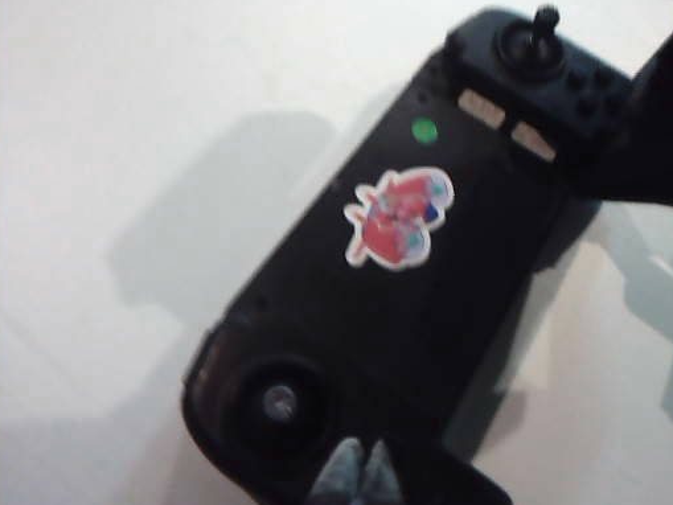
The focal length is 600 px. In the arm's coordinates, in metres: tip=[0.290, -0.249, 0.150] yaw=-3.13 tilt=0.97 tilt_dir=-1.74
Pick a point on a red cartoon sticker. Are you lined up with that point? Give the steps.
Red cartoon sticker: pixel (399, 213)
Spot straight below the gripper: (309, 486)
Error right in the image: about 0.024 m
Error up in the image: about 0.091 m
Image right, in the arm's axes = (cos(yaw), sin(yaw)) = (cos(-3.13), sin(-3.13)) = (-1.000, -0.012)
Image up, in the arm's axes = (-sin(yaw), cos(yaw)) = (0.012, -1.000)
Move = error right * image right + error up * image up = 0.024 * (-1.000, -0.012) + 0.091 * (0.012, -1.000) = (-0.023, -0.091) m
Goal = tip + move = (0.290, -0.249) + (-0.023, -0.091) = (0.267, -0.340) m
Length of the move = sqrt((-0.023)^2 + (-0.091)^2) = 0.094 m
Lined up (within 0.02 m)? 0.094 >= 0.02, so no
